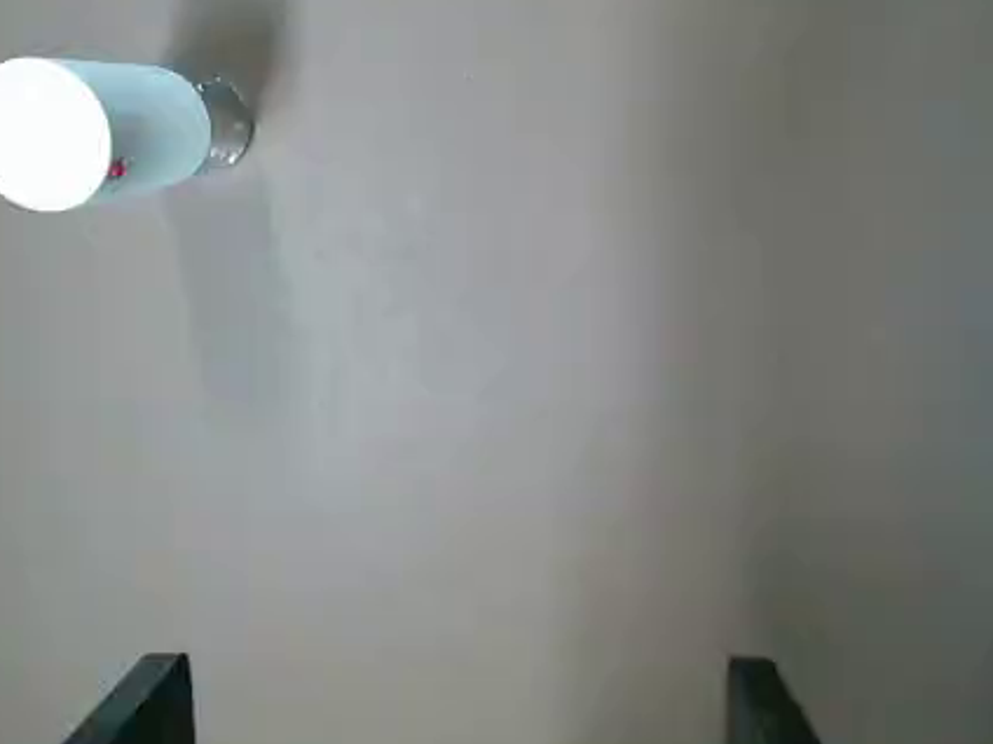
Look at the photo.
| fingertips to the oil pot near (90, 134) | 29.6 centimeters |
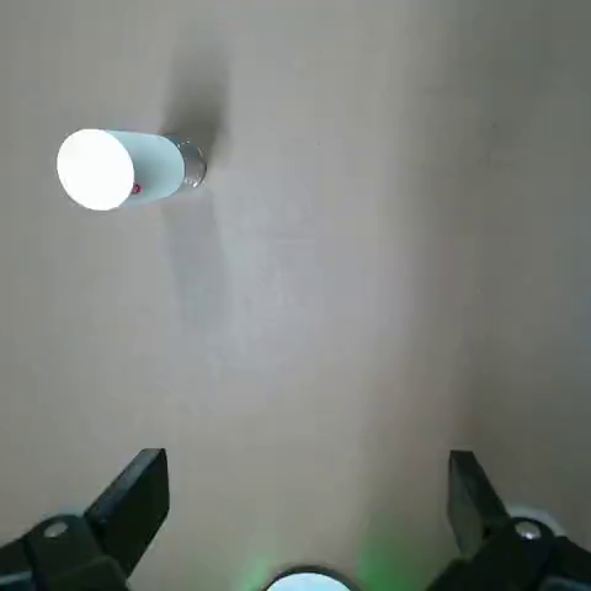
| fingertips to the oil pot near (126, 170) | 29.2 centimeters |
